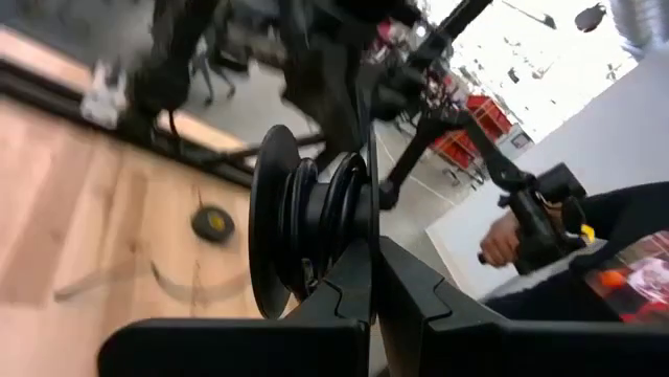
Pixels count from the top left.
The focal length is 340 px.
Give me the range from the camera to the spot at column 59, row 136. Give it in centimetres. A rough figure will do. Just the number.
52
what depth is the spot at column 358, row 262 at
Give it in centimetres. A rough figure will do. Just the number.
8
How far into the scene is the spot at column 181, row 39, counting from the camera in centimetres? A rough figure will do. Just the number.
55
